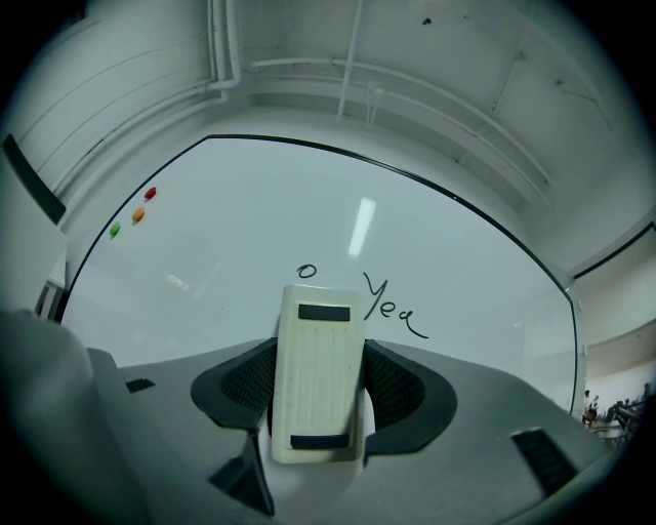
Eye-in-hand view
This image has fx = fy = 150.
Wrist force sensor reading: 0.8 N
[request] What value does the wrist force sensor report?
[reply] 0.8 N
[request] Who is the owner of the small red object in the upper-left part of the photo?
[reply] The owner of the small red object cannot be determined from the photo.
[request] Which is nearer to the camera, would you say: the small hand-drawn circle near x=305, y=271 or the cream-white whiteboard eraser near x=315, y=359? Tell me briefly.
[reply] That would be the cream-white whiteboard eraser.
[request] How much distance separates the camera from pixel x=219, y=292? Round it. Tell me briefly.
[reply] Roughly 12 centimeters.
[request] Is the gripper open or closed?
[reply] Closed around an object.
[request] What's the camera's distance to pixel x=321, y=380? Round it. Tell me briefly.
[reply] Roughly 7 centimeters.
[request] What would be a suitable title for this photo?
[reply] Eraser Before a Whiteboard
